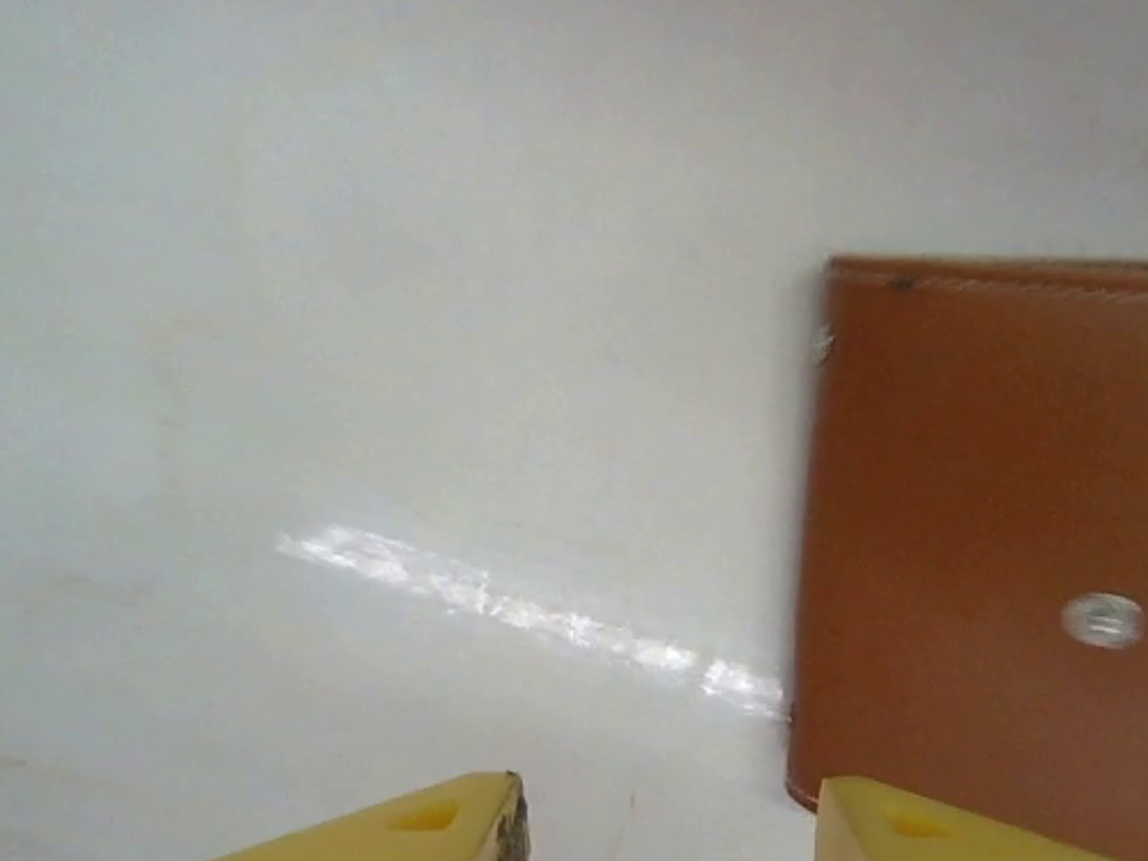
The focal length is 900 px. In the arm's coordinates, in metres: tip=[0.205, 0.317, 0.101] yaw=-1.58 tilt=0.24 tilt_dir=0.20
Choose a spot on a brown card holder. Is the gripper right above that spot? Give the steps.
Brown card holder: pixel (1069, 471)
Where the gripper would land: (696, 559)
Error right in the image ≈ 0.063 m
Error up in the image ≈ 0.024 m
Image right, in the arm's axes = (cos(yaw), sin(yaw)) = (cos(-1.58), sin(-1.58)) = (-0.009, -1.000)
Image up, in the arm's axes = (-sin(yaw), cos(yaw)) = (1.000, -0.009)
Move = error right * image right + error up * image up = 0.063 * (-0.009, -1.000) + 0.024 * (1.000, -0.009) = (0.023, -0.063) m
Target = tip + move = (0.205, 0.317) + (0.023, -0.063) = (0.228, 0.254) m
Distance to move = sqrt(0.023^2 + (-0.063)^2) = 0.067 m
Lined up (within 0.02 m)? 0.067 >= 0.02, so no
